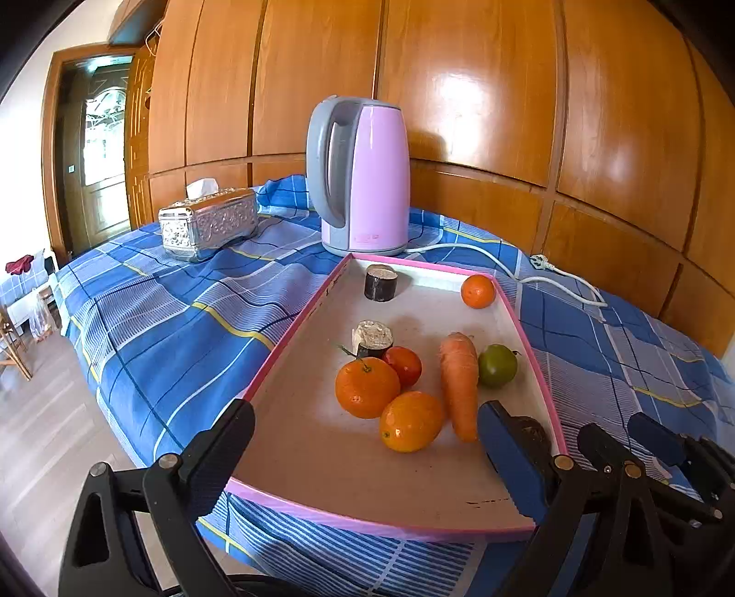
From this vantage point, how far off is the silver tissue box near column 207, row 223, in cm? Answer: approx. 39.5cm
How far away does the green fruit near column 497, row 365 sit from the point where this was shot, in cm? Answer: approx. 19.1cm
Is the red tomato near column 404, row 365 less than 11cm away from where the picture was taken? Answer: no
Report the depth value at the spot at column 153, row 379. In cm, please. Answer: approx. 18.3cm
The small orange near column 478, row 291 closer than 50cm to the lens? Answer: yes
